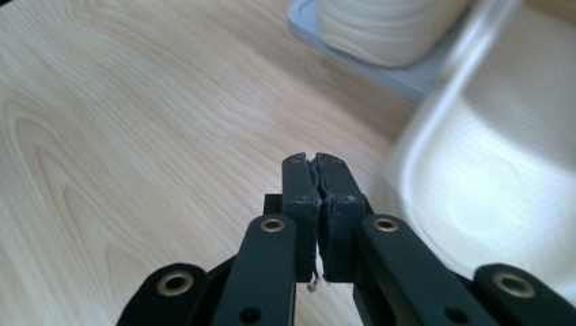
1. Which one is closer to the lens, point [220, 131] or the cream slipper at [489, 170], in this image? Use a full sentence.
Weighing point [220, 131] against the cream slipper at [489, 170] for camera distance, the nearer is the cream slipper at [489, 170].
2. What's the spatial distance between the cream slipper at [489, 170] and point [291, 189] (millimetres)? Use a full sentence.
In the real scene, the cream slipper at [489, 170] and point [291, 189] are separated by 143 mm, point to point.
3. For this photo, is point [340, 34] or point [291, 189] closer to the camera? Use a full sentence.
Comparing how far point [340, 34] and point [291, 189] are from the camera, the nearer is point [291, 189].
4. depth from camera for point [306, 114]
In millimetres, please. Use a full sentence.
Seen from the camera, point [306, 114] lies at a depth of 208 mm.
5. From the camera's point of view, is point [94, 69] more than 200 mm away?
yes
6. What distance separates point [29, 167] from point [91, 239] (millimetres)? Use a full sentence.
distance from point [29, 167] to point [91, 239] is roughly 84 mm
